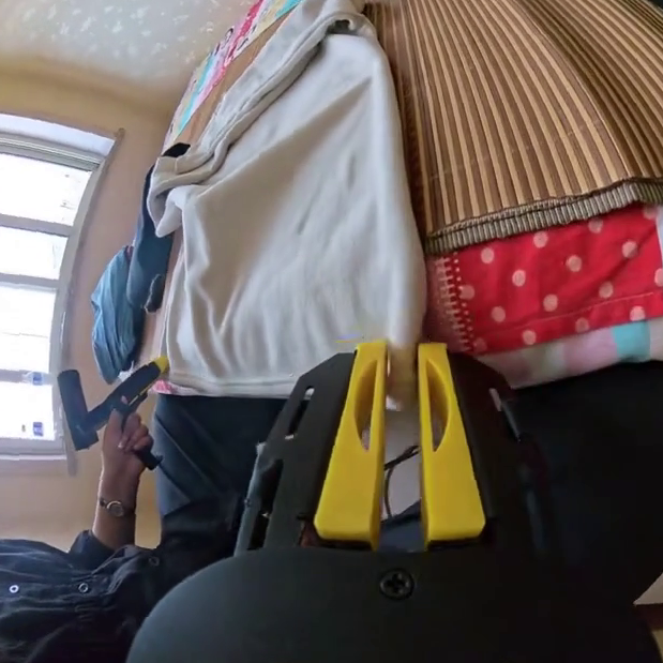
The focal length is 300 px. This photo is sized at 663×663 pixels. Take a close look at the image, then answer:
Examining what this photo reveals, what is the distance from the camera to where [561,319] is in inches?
5.45

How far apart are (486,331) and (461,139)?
0.14m

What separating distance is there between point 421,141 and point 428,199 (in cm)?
5.8

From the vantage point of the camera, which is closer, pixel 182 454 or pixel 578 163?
pixel 578 163

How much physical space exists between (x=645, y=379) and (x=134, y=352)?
1.22 metres

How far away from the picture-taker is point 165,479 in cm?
58.7

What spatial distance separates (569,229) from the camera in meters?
0.13

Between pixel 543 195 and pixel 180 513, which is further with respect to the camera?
pixel 180 513

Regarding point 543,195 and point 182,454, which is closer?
point 543,195

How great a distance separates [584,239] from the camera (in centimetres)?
12.3

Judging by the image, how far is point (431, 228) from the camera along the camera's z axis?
187mm

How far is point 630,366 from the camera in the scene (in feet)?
0.41

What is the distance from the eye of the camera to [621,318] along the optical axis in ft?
0.39

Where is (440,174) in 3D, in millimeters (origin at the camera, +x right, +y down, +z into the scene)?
(73, -113, 188)

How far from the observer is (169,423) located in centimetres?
65.7

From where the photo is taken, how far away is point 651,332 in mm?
107

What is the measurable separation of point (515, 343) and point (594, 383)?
0.07 m

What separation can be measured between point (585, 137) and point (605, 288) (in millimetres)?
95

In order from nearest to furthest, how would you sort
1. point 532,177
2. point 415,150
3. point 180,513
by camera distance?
point 532,177 < point 415,150 < point 180,513

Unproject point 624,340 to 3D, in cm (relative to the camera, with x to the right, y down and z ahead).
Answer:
(16.8, 0.2, 11.9)

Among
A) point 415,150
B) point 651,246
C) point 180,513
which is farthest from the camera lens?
point 180,513

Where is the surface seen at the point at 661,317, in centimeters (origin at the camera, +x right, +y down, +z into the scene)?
(18.4, -1.2, 10.2)

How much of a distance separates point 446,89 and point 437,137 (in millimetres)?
55
